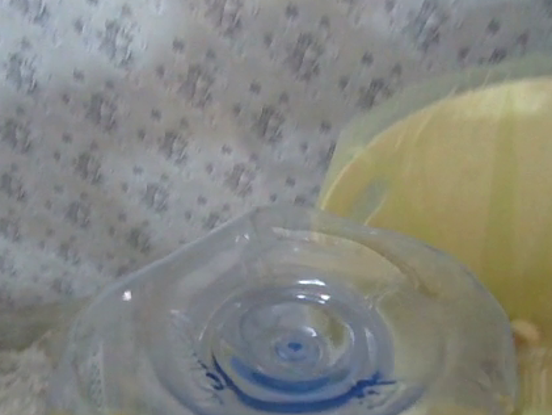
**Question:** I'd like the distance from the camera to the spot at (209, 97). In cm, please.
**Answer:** 54.7

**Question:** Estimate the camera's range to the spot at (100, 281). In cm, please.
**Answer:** 77.2

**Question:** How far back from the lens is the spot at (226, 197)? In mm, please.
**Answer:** 641

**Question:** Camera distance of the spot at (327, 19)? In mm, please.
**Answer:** 484

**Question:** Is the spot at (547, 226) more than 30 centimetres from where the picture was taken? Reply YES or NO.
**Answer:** YES

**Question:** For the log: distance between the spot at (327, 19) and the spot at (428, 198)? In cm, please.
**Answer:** 19.6

